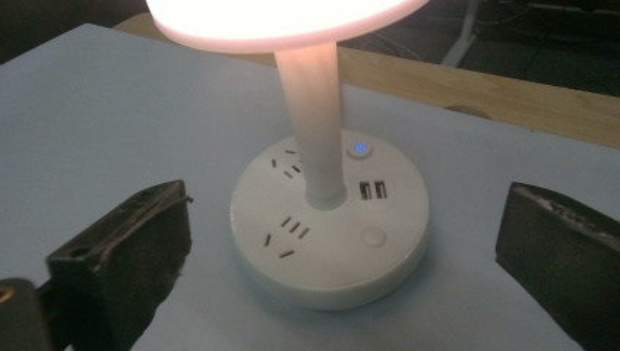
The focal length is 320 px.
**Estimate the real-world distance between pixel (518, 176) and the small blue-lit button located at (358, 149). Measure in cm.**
About 11.4 centimetres apart.

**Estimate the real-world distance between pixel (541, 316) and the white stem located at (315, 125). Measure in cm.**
About 14.9 centimetres apart.

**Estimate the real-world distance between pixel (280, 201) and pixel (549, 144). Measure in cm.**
About 20.3 centimetres apart.

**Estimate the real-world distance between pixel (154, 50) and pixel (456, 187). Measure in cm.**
About 38.6 centimetres apart.

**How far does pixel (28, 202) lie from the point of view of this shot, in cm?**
Approximately 24.8 centimetres.

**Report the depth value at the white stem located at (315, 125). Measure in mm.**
Approximately 135 millimetres.

